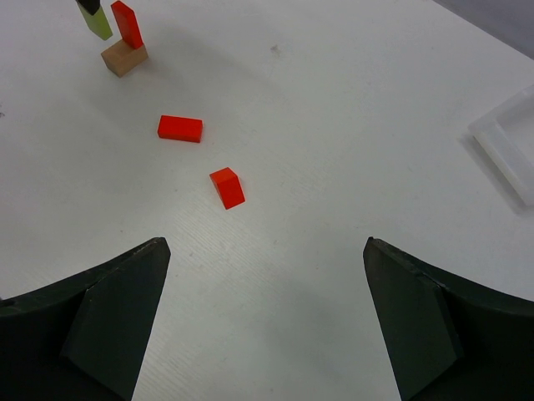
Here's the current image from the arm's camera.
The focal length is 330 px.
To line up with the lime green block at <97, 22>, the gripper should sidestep left.
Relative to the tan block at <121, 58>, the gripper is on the right.
